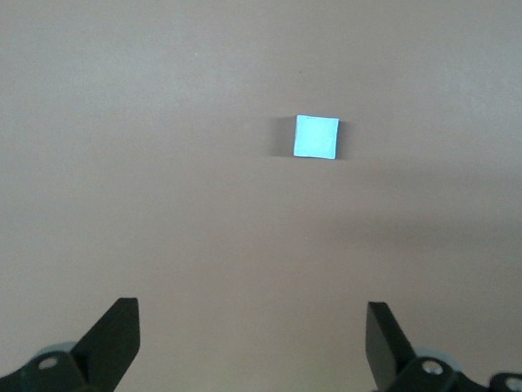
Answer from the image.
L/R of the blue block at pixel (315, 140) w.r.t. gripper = right
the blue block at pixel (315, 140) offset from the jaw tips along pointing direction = 0.416 meters
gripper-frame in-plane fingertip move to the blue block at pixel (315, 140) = 0.066 meters right, 0.080 meters up
